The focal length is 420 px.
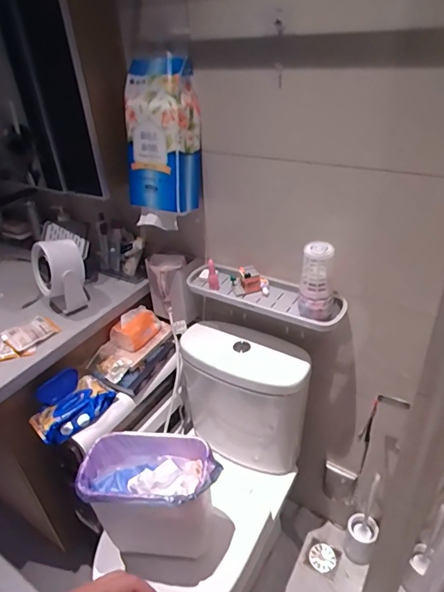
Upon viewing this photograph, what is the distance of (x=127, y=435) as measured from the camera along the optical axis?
94.3cm

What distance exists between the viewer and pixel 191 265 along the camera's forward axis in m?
1.202

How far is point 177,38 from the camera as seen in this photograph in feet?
2.921

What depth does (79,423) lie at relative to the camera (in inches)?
40.68

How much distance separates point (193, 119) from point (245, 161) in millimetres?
334

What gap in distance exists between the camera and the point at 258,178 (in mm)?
1324

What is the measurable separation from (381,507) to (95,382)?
98.5cm

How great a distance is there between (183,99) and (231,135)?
19.6 cm

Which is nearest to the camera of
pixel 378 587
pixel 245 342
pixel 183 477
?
pixel 183 477

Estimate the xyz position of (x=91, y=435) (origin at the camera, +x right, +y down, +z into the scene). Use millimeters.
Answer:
(-329, 351, 1057)

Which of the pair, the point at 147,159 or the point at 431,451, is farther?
the point at 431,451

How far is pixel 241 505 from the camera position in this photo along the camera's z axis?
1.112 meters

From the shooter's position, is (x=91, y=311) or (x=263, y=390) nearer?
(x=263, y=390)

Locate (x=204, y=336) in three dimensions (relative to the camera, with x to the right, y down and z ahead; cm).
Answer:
(-4.8, 11.3, 116.4)

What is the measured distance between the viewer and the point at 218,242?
1.554 metres

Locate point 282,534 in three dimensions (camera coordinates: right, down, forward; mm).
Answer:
(204, 807, 1419)

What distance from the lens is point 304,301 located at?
94.2cm

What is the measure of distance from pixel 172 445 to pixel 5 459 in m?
0.925

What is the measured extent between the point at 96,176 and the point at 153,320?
17.41 inches

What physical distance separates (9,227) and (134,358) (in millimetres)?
760

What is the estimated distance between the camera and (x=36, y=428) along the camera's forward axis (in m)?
1.003

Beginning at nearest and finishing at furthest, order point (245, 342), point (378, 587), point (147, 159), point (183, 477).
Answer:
point (183, 477) < point (147, 159) < point (245, 342) < point (378, 587)

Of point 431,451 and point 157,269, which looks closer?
point 157,269
